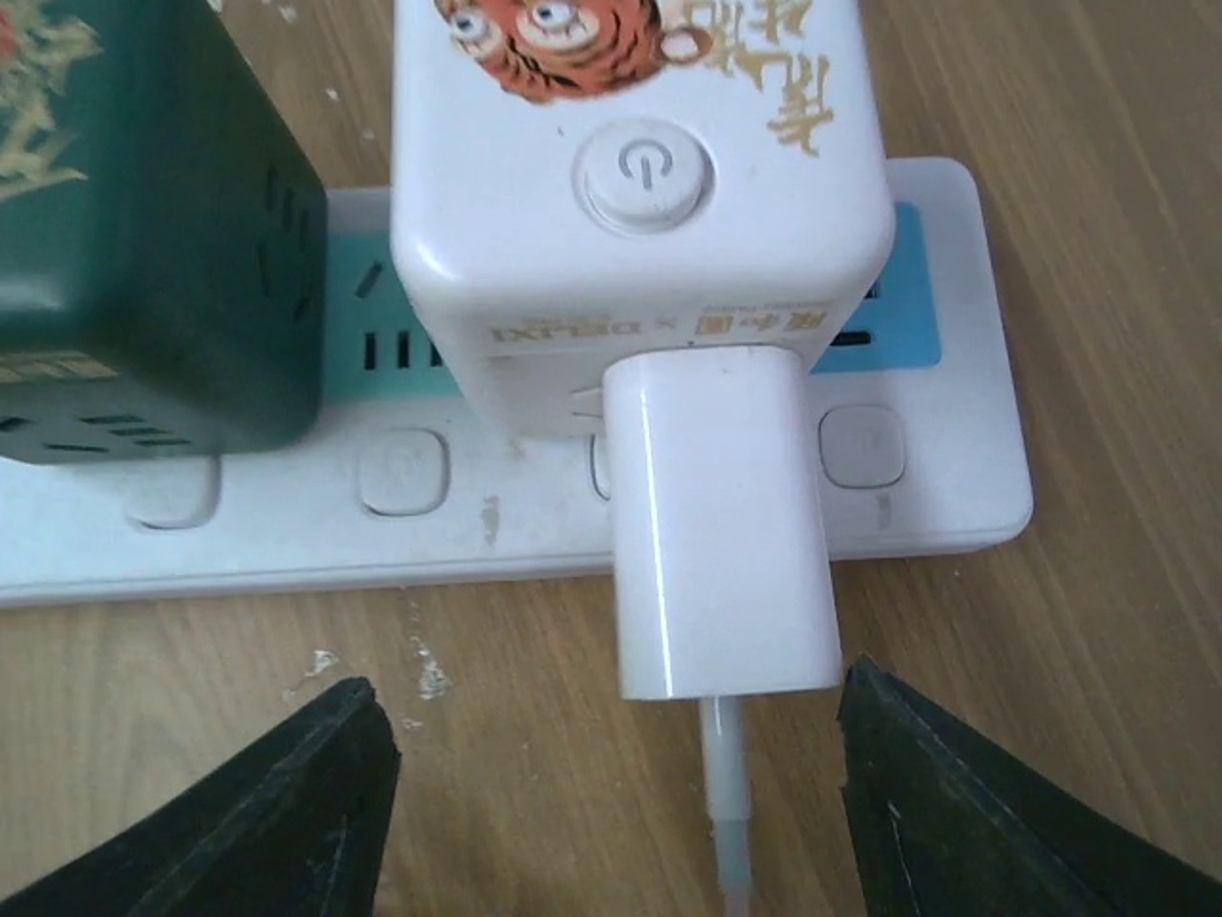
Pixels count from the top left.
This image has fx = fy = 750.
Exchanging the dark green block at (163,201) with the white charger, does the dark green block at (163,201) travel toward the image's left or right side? right
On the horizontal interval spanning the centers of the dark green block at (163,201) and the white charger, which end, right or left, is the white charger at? right
